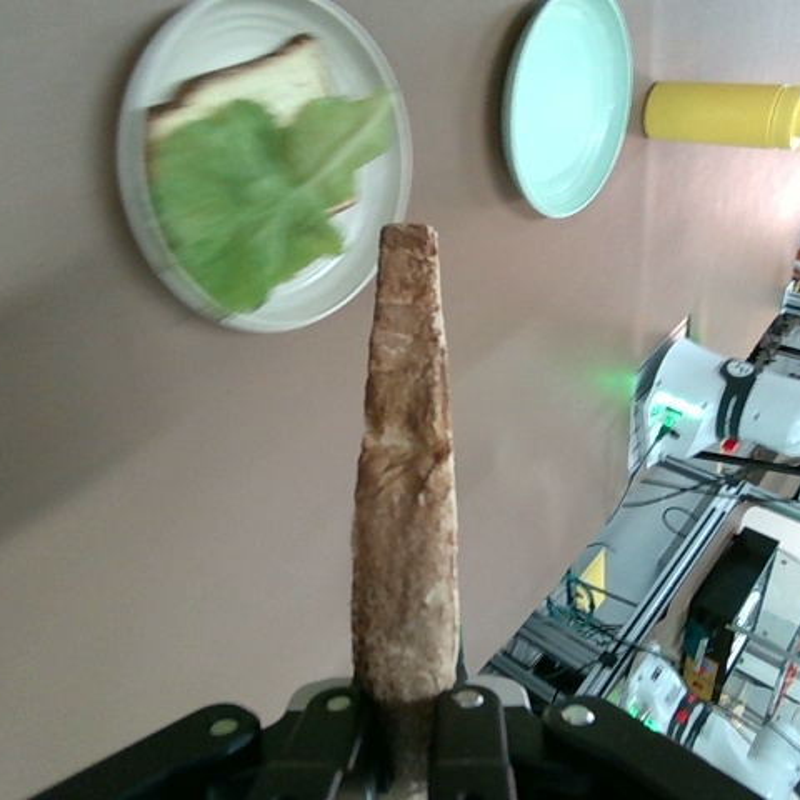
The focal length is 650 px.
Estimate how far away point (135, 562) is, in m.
0.432
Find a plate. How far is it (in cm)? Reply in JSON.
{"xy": [214, 34], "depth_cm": 35.2}
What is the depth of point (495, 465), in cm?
75.5
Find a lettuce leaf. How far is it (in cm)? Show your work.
Pixel: (244, 187)
Edge pixels: (244, 101), (322, 256)
Size in the image = √((322 - 244)² + (256 - 101)²) = 174 px
True size ≈ 10.6 cm
Distance from the camera = focal length × true size / size in the image = 650 × 10.6 / 174 = 39.6 cm
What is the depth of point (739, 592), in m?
1.853
